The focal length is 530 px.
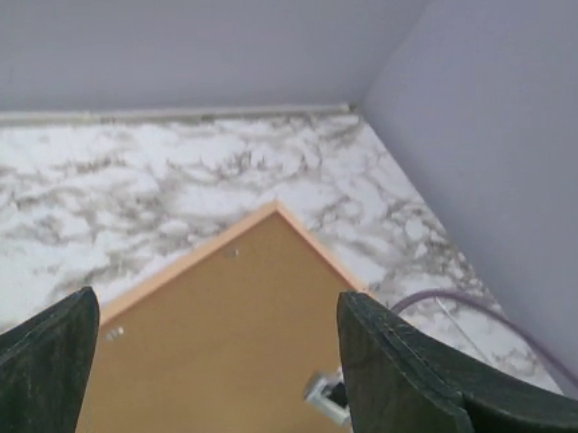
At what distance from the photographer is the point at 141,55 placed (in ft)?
2.316

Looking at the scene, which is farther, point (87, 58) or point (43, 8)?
point (87, 58)

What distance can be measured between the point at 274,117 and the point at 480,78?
346mm

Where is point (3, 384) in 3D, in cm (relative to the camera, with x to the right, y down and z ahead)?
(-4.9, 2.9, 8.5)

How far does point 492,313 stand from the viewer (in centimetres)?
86.6

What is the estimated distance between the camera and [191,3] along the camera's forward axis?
0.680 meters

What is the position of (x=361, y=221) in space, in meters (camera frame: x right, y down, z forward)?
(0.115, 0.009, 0.863)

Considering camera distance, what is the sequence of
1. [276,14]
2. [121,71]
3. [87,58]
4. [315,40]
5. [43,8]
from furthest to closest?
[315,40] → [276,14] → [121,71] → [87,58] → [43,8]

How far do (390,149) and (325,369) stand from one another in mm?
533

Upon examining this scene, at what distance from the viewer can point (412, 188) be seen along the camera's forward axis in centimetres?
99.0

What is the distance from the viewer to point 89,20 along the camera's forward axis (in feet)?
2.044

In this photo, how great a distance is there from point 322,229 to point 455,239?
283mm

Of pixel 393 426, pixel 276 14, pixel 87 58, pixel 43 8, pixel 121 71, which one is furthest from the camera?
pixel 276 14

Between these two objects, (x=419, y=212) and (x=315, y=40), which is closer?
(x=315, y=40)

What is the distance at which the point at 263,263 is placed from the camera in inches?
27.56

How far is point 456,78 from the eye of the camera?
0.929 meters

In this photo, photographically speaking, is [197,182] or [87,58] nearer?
[87,58]

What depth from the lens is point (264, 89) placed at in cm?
90.2

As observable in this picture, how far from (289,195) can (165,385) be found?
1.243 feet

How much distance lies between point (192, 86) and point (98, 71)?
15.6cm

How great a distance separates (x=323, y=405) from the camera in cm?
39.8

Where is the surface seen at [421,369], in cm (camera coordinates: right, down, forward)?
(2.3, 2.6, 9.1)

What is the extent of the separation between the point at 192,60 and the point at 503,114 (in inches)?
19.66
